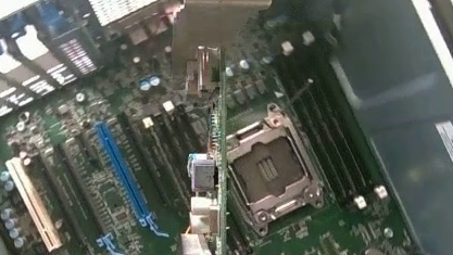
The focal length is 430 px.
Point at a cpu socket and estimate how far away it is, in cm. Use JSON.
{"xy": [273, 174], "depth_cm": 37.9}
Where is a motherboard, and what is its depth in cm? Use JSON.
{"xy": [95, 170], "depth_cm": 37.8}
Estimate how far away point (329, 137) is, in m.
0.38
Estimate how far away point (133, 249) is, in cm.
37.9
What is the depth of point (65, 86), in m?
0.38
